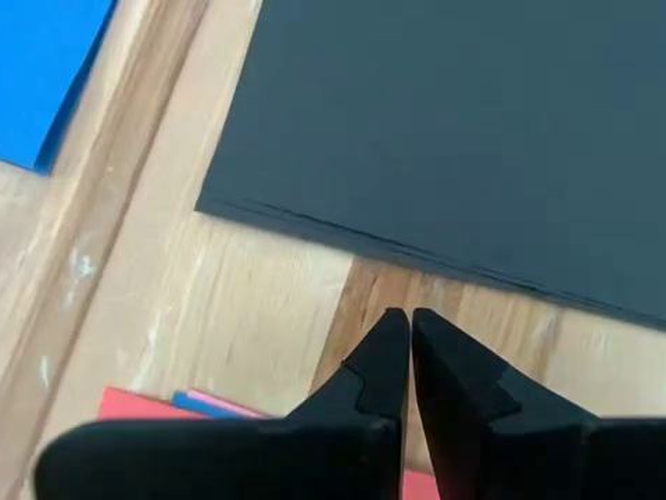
In three-dimensional space, how far apart are point (x=340, y=313) and point (x=434, y=82), in cm?
=> about 7.3 centimetres
Estimate depth: point (x=434, y=82). Report lengths in cm.
=> about 13.1 centimetres
How far into the scene is point (x=297, y=143), counting from the camera, in cm?
=> about 13.5 centimetres
Depth reading at point (x=264, y=186), in cm?
=> about 13.4 centimetres
Give me the range from the camera to point (x=90, y=239). Report lengths in cm.
=> about 14.0 centimetres
Let me know the depth of point (x=584, y=304). Report lengths in cm.
=> about 11.8 centimetres
